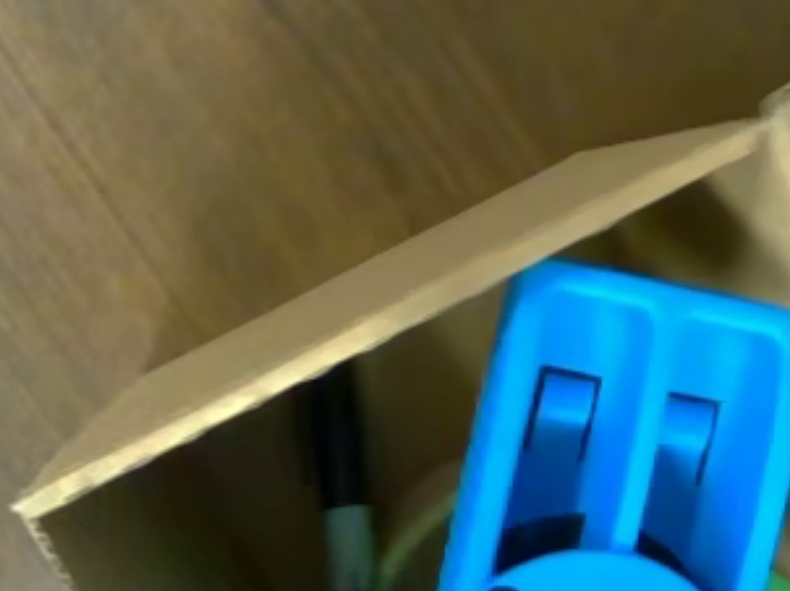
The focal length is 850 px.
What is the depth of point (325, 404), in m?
0.221
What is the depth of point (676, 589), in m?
0.141
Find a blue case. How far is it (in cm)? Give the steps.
Position in the image: (629, 469)
Edges: (460, 494), (769, 564)
Size in the image = √((769 - 460)² + (564 - 494)²) = 317 px
Real size ≈ 5.3 cm
Distance = focal length × real size / size in the image = 850 × 5.3 / 317 = 14.2 cm
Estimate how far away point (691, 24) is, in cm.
23.3
